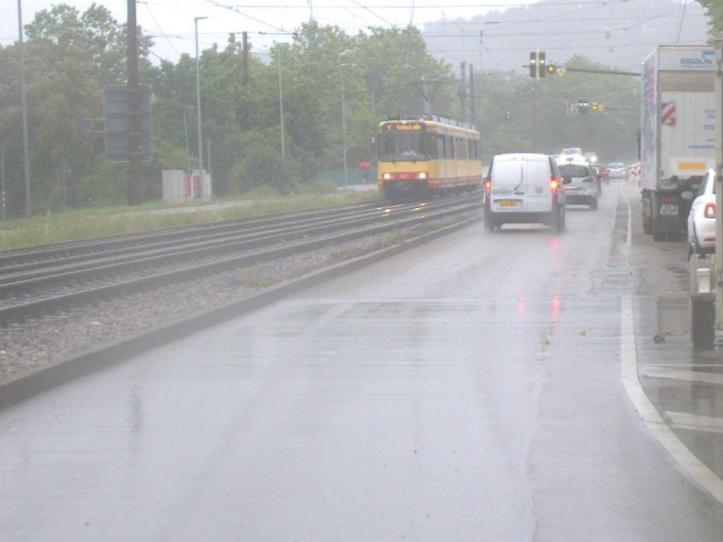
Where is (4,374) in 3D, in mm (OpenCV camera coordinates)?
(-2291, 662, 16966)

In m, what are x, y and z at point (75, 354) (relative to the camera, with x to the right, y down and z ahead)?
(-2.02, 0.59, 18.63)

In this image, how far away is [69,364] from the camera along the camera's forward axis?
60.8ft

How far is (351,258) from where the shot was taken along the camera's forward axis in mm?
35597

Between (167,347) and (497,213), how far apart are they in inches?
1502

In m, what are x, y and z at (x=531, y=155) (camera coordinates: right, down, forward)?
(3.82, -2.58, 58.77)

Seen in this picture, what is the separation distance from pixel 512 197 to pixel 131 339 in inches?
1512

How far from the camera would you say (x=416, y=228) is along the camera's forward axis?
47256 millimetres

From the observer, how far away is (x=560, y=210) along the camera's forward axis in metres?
58.8

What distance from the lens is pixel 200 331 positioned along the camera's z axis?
23.0 m

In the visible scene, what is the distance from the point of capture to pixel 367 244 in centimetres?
4112

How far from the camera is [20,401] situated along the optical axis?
16719mm

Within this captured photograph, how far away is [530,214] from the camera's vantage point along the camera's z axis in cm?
5902

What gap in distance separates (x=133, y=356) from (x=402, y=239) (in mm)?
24760

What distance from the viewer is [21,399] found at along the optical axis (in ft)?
55.2
